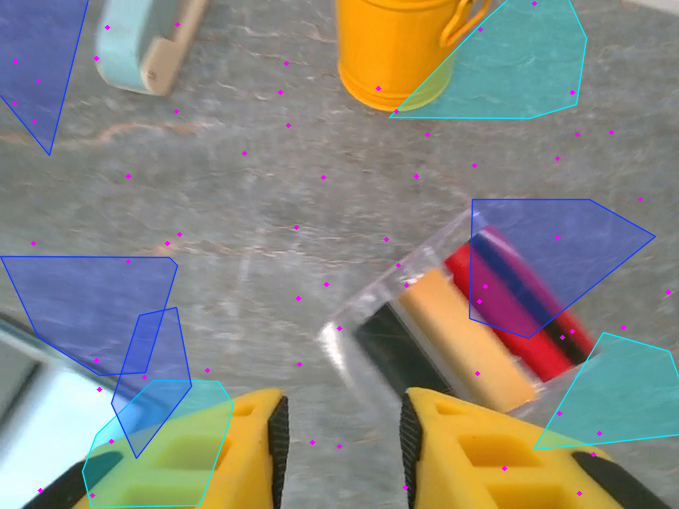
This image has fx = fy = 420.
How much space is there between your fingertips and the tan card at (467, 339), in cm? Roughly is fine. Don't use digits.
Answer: Fifteen centimetres.
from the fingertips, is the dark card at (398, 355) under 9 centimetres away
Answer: Nope.
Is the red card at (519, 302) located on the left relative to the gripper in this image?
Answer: Nope.
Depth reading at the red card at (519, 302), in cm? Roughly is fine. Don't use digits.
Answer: Twenty-two centimetres.
